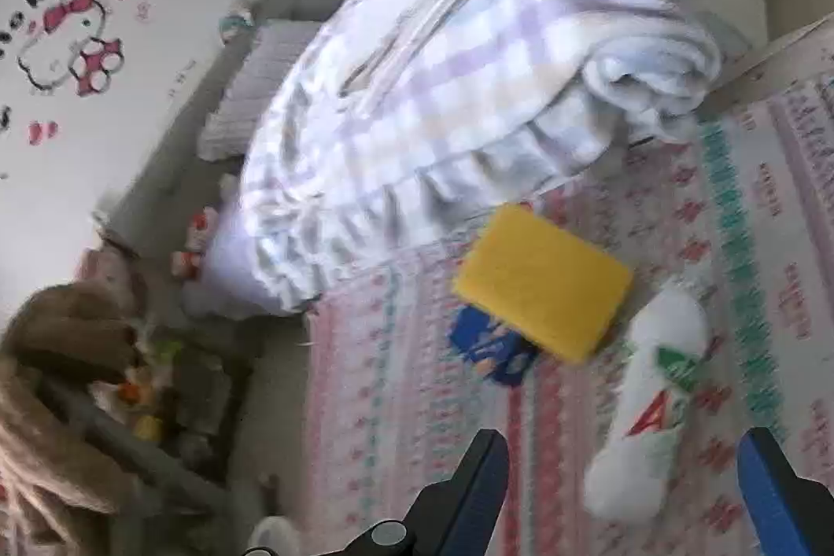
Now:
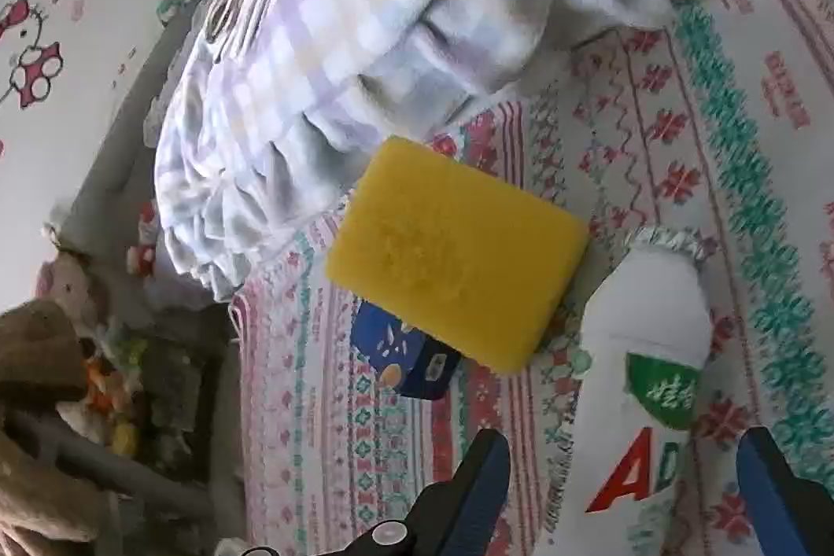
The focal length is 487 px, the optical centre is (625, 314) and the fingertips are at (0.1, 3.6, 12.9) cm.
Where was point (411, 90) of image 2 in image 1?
[512, 165]
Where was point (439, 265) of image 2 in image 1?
[538, 290]
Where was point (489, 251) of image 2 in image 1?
[572, 284]
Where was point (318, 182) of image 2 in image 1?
[427, 222]
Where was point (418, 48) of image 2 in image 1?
[523, 138]
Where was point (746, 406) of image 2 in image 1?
[726, 388]
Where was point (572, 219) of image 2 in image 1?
[623, 268]
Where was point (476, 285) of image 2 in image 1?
[562, 306]
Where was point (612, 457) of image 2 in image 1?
[641, 409]
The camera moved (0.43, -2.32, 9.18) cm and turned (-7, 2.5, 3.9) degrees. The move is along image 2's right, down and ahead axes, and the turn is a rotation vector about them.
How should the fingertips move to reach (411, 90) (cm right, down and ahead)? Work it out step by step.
In image 1: (512, 165)
Lens distortion: too large to triangulate
Estimated depth: about 18.8 cm
Right of the camera: about -9.7 cm
Down from the camera: about -10.2 cm
From the fingertips = (right, down, depth) - fingertips = (-9.7, -10.2, 18.8) - (0.1, 3.6, 12.9) = (-9.8, -13.8, 5.9) cm
If I closed now, would that point be between the fingertips? no
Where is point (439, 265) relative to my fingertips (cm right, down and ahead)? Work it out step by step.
In image 1: (538, 290)
Lens distortion: too large to triangulate
Estimated depth: about 15.4 cm
Right of the camera: about -6.2 cm
Down from the camera: about -1.7 cm
From the fingertips = (right, down, depth) - fingertips = (-6.2, -1.7, 15.4) - (0.1, 3.6, 12.9) = (-6.3, -5.3, 2.5) cm
If I closed now, would that point be between the fingertips? no
